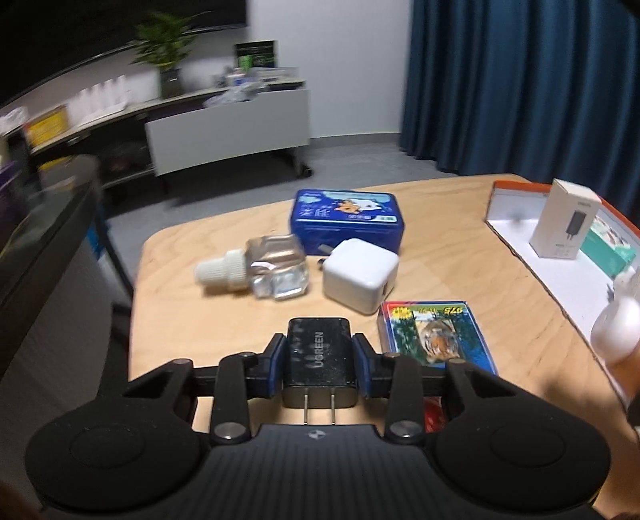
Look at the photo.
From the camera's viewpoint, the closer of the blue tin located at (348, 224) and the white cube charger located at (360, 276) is the white cube charger.
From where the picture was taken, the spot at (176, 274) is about 9in away.
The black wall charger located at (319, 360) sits 5in from the camera.
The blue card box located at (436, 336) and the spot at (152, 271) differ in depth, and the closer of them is the blue card box located at (436, 336).
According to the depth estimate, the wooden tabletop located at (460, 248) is 10in from the camera.
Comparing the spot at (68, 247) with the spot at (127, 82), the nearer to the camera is the spot at (68, 247).
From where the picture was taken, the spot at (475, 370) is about 3in away.
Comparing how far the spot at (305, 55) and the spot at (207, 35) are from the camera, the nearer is the spot at (207, 35).
